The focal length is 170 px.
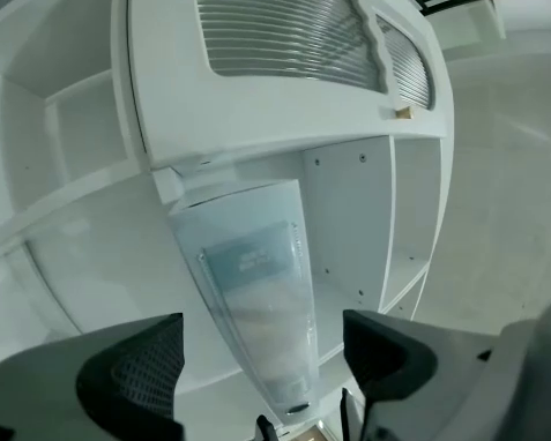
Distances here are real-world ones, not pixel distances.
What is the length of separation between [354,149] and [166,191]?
0.322m

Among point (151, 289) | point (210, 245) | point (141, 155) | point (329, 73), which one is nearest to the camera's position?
point (210, 245)

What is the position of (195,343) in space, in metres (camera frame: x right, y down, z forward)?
(-0.240, 0.375, 0.431)

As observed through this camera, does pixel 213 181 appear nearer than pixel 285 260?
No

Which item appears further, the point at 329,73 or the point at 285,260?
the point at 329,73

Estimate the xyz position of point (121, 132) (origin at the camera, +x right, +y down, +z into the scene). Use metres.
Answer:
(-0.119, -0.071, 0.100)

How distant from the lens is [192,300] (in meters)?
0.403

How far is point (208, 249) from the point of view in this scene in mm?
69

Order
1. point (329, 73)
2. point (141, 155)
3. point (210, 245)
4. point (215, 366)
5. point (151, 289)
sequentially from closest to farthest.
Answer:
point (210, 245) → point (141, 155) → point (329, 73) → point (151, 289) → point (215, 366)

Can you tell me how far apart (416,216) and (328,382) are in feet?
2.046

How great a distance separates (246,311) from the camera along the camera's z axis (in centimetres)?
8.1

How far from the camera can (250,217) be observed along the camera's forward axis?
0.241ft

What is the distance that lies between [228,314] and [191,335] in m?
0.499

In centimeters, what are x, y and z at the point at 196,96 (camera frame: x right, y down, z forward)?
(-5.7, -9.3, 10.7)

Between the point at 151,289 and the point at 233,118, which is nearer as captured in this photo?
the point at 233,118

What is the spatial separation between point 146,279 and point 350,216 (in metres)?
0.497

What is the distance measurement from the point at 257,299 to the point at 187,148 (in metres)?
0.111

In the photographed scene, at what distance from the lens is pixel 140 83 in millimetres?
86

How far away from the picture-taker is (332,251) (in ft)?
1.529

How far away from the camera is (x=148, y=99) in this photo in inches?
3.61

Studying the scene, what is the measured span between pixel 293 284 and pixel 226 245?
0.043 metres

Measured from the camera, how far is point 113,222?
11.34 inches

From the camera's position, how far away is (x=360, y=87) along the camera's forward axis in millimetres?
183
